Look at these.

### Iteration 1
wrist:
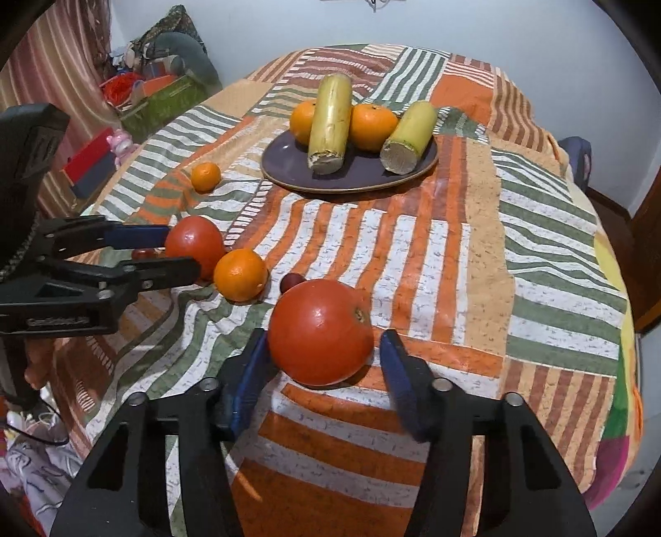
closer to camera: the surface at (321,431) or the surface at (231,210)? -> the surface at (321,431)
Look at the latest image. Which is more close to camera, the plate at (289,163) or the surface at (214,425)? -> the surface at (214,425)

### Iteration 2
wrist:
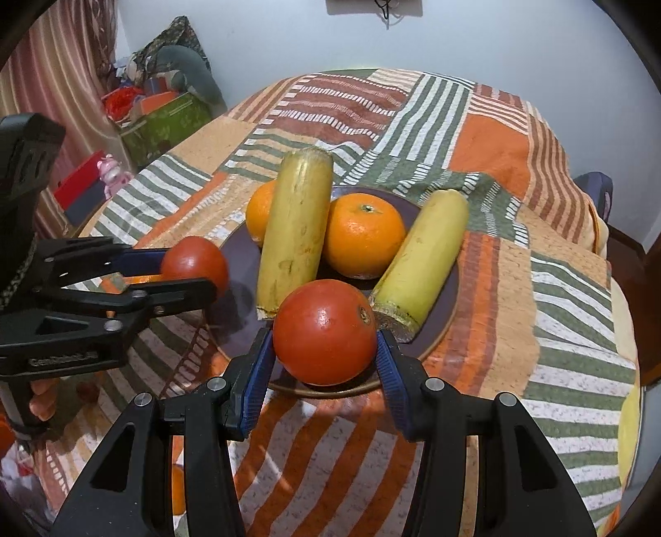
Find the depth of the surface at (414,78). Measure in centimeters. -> 36.4 cm

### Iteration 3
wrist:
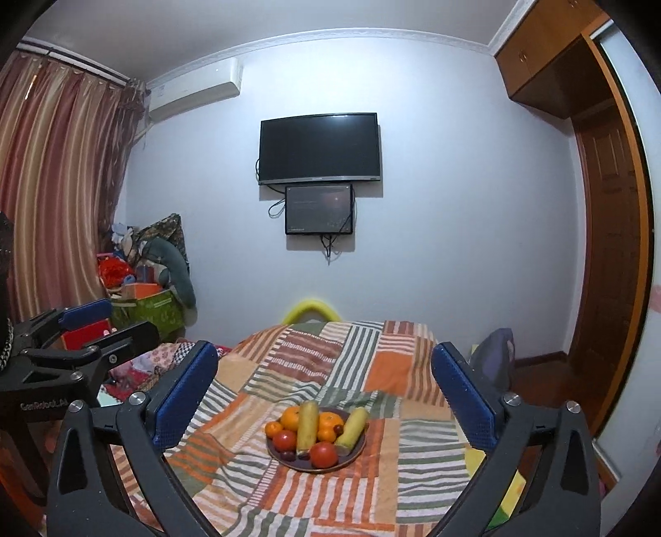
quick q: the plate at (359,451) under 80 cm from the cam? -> yes
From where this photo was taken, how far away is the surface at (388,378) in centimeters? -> 62.3 cm
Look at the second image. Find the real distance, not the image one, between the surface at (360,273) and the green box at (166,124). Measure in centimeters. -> 145.4 cm
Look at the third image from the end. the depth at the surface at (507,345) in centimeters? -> 11.5 cm
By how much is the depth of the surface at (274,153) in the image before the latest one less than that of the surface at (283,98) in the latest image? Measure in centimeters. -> 108.5 cm
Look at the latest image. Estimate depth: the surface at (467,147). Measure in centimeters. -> 129.8 cm
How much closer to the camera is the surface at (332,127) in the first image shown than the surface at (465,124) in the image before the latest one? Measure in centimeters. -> 9.0 cm
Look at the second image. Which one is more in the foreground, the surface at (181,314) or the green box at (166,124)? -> the surface at (181,314)
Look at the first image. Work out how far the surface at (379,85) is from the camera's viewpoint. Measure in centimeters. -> 38.0 cm
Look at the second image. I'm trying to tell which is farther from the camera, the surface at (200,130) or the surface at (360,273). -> the surface at (200,130)
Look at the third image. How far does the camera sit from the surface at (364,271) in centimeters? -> 151.9 cm
